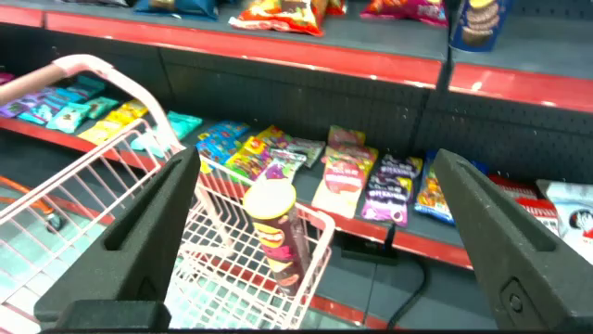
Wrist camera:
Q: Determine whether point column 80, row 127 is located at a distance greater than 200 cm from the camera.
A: no
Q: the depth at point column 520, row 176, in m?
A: 0.830 m
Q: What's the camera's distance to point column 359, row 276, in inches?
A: 40.3 in
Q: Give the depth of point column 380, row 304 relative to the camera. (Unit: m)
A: 0.969 m
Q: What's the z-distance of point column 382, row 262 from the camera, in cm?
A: 103.7 cm
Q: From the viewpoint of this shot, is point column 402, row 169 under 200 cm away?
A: yes
